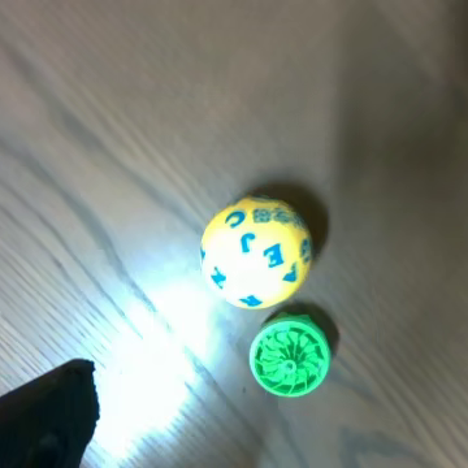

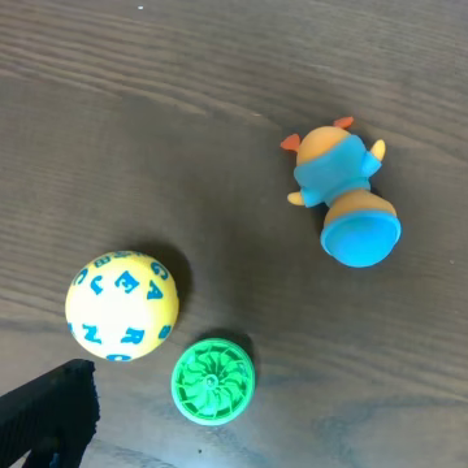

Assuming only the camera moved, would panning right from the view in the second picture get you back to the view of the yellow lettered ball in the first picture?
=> no
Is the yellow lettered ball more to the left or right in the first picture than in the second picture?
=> right
